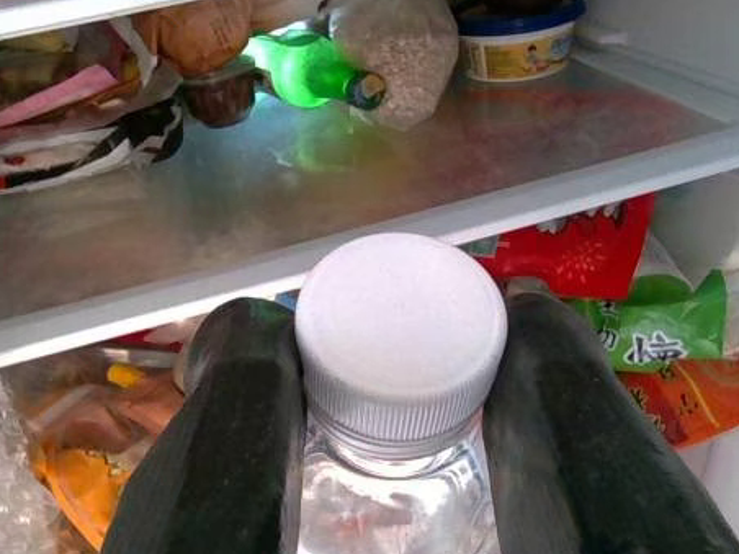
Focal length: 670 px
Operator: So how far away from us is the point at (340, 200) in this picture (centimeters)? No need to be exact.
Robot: In this image, the depth of the point at (340, 200) is roughly 45 centimeters.
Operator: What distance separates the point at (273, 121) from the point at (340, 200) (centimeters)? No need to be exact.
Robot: The point at (340, 200) lies at a distance from the point at (273, 121) of about 18 centimeters.
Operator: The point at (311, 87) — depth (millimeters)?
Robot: The point at (311, 87) lies at roughly 580 millimeters from the camera.
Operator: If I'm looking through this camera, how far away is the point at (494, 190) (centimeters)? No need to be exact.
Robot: Measured from the camera, the point at (494, 190) is 42 centimeters away.
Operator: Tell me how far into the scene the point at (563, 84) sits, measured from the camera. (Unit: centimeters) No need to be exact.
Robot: The point at (563, 84) has a depth from the camera of 55 centimeters.
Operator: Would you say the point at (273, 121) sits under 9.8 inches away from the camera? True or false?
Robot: False
